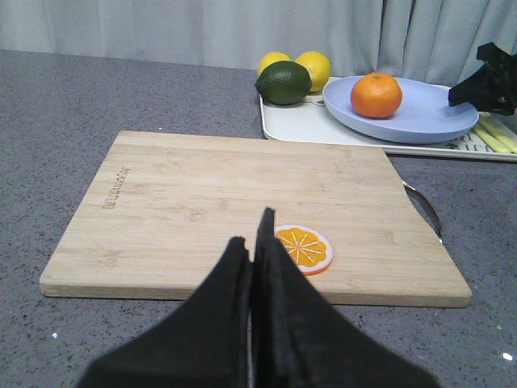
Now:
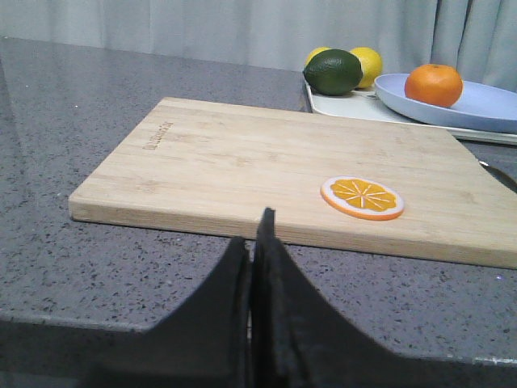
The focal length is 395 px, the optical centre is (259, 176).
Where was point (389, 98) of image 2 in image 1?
[335, 112]
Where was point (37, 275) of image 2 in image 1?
[21, 362]
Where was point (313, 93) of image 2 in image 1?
[266, 104]
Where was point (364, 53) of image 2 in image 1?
[313, 60]
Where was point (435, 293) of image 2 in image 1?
hidden
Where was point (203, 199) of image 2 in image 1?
[160, 267]
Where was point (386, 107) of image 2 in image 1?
[334, 118]
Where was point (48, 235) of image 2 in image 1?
[25, 317]
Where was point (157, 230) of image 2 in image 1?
[121, 300]
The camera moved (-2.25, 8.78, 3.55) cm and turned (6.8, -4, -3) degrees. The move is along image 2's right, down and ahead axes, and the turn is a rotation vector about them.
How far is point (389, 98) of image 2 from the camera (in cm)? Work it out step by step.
Match in image 1: (335, 112)
Lens distortion: small
Without the rotation = (335, 112) rotated by (-6.8, 4, 3) degrees = (365, 164)
Shift in y = 164 - 98 = 66 px
Pixels from centre = 164 - 176 = -12 px
Depth = (focal length * move down - pixels from centre * move ahead) / shift = (395 * 8.78 - (-12) * 3.55) / 66 = (3468.1 - (-42.6)) / 66 = 3510.7 / 66 = 53.2 cm
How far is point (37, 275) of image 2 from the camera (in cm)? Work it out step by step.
Match in image 1: (21, 362)
Lens distortion: small
Without the rotation = (21, 362) rotated by (-6.8, 4, 3) degrees = (33, 401)
Shift in y = 401 - 275 = 126 px
Pixels from centre = 401 - 176 = 225 px
Depth = (focal length * move down - pixels from centre * move ahead) / shift = (395 * 8.78 - 225 * 3.55) / 126 = (3468.1 - 798.75) / 126 = 2669.35 / 126 = 21.2 cm
